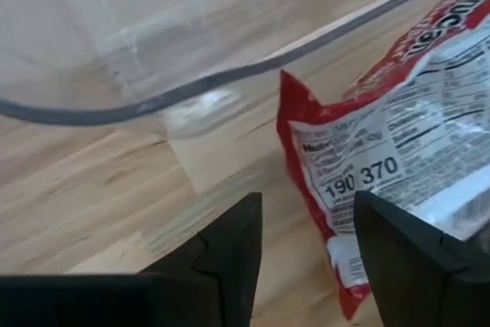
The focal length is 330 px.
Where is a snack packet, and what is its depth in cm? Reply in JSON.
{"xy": [434, 136], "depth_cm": 11.7}
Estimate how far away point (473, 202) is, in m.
0.12
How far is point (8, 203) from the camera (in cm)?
13.6
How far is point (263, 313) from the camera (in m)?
0.15
